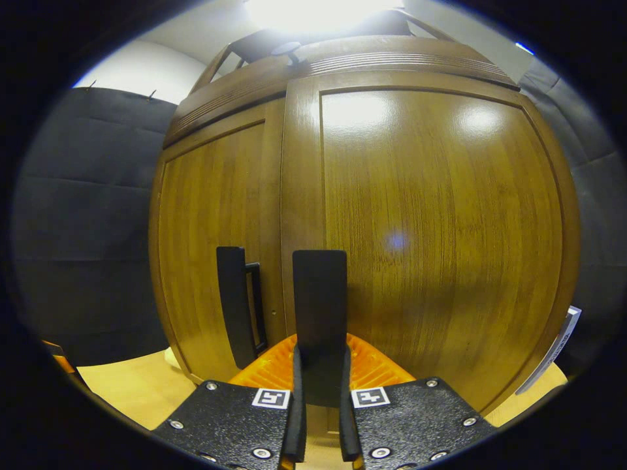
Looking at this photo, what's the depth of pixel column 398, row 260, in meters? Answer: The camera is 0.133 m from pixel column 398, row 260.
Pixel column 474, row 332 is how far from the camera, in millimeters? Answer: Its depth is about 108 mm.
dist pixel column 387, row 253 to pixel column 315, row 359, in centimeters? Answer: approx 9.1 cm
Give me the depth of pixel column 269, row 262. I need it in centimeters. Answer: Looks like 17.2 cm.
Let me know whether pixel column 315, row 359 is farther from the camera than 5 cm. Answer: Yes.
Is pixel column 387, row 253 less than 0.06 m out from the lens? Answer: No.
